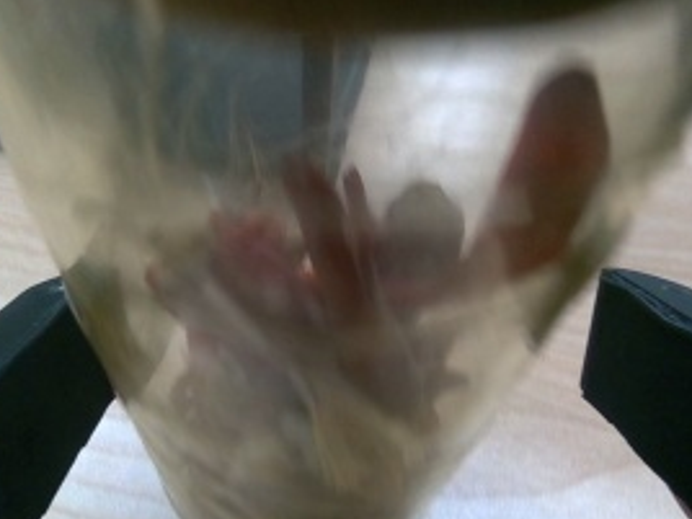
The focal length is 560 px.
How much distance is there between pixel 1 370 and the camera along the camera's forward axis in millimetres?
62

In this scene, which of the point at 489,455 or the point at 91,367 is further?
the point at 489,455

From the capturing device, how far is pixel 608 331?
0.089 m

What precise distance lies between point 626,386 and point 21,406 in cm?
8.4

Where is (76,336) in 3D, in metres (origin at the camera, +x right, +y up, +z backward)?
(-0.040, -0.011, -0.079)

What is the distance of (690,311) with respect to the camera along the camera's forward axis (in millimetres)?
79

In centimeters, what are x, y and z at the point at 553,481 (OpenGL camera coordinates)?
(5.6, -6.0, -15.6)

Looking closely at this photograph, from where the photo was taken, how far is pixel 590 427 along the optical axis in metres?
0.167

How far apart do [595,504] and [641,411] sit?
8.4cm

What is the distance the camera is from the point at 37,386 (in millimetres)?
69

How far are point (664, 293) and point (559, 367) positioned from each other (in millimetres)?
102

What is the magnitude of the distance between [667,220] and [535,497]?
13.1 cm

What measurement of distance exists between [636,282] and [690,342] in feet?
0.046

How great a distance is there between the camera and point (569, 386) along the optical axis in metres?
0.176

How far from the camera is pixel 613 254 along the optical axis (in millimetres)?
211

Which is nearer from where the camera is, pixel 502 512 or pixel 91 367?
pixel 91 367

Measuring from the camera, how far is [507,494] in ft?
0.499

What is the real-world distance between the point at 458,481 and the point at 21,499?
4.56 inches

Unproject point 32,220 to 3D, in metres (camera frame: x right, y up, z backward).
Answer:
(-0.116, 0.014, -0.197)

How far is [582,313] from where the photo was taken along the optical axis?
19.4 centimetres
